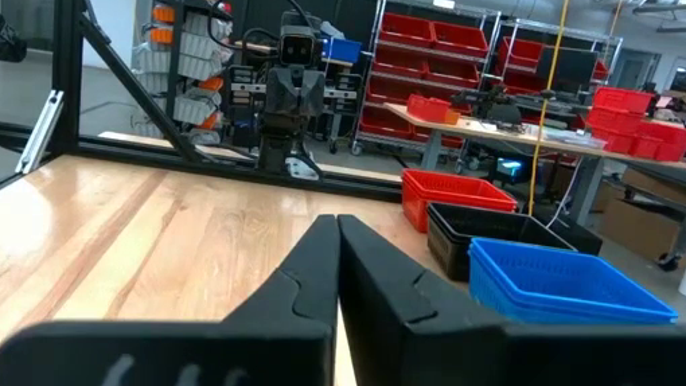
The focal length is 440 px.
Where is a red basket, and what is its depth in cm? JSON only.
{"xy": [492, 197], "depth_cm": 69.7}
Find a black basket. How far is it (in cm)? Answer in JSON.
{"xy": [468, 219], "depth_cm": 60.2}
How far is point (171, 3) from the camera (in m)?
2.504
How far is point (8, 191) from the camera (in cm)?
56.4
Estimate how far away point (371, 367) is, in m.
0.074
